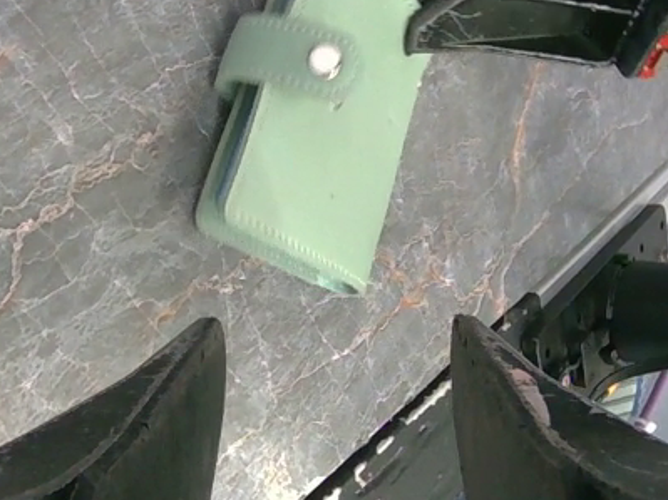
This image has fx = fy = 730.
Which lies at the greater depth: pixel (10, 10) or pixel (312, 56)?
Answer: pixel (312, 56)
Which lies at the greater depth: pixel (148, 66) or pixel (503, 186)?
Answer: pixel (503, 186)
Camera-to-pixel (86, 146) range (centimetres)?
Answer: 19.6
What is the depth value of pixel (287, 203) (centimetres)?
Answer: 22.1
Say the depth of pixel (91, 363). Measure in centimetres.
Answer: 20.1
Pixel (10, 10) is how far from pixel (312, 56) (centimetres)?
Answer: 7.9
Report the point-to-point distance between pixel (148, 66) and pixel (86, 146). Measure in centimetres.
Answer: 3.1
